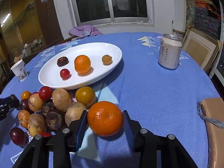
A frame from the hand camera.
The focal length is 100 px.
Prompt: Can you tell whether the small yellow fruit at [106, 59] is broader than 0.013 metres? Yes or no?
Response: yes

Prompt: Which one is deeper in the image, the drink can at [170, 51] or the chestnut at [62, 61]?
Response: the chestnut

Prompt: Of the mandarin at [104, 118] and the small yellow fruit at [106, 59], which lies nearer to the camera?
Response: the mandarin

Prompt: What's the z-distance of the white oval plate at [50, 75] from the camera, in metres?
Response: 0.263 metres

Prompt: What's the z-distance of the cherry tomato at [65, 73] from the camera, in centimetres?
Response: 22.7 centimetres

